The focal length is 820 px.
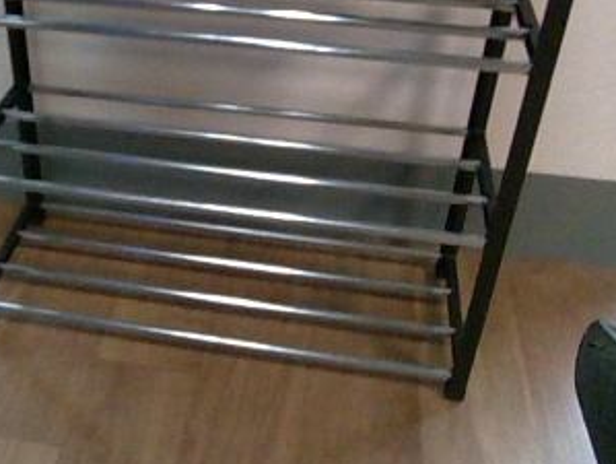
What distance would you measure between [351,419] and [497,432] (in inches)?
4.93

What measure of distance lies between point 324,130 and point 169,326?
0.29 m

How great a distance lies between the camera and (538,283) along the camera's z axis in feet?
3.02

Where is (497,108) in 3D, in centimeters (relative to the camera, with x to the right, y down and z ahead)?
(20.1, -13.5, 91.9)

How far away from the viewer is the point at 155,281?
877 millimetres

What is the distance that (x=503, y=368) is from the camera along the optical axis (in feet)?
2.69

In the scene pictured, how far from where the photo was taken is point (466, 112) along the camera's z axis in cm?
93.0

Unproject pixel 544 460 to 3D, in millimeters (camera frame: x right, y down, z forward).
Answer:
(194, 189, 744)

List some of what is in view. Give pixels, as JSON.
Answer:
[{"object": "shoe rack", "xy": [244, 23]}]

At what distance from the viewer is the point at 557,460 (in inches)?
29.37

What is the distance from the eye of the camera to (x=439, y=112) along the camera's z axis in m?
0.93

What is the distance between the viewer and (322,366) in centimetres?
80.0

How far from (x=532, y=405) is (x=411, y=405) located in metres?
0.11

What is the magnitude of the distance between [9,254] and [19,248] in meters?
0.02

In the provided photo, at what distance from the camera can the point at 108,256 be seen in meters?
0.90
